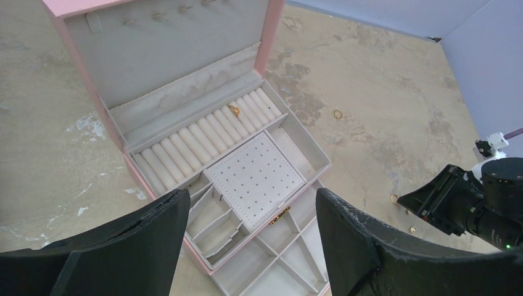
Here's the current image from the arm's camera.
end effector lateral offset to the pink box at (154, 49):
9.8 cm left.
the pink box at (154, 49) approach-axis distance ahead of gripper:
15.8 cm.
